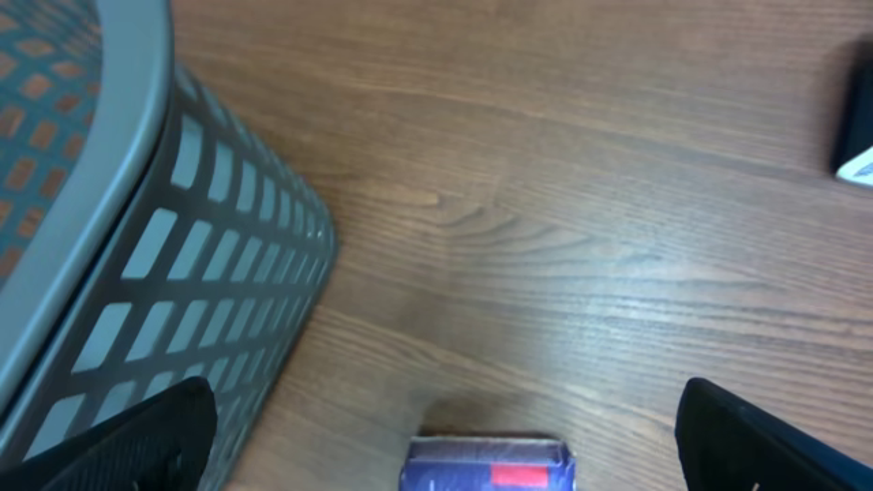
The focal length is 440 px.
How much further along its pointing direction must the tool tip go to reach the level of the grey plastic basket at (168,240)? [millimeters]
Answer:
Roughly 80mm ahead of the tips.
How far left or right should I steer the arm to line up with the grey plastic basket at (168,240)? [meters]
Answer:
That's 0.102m to the left.
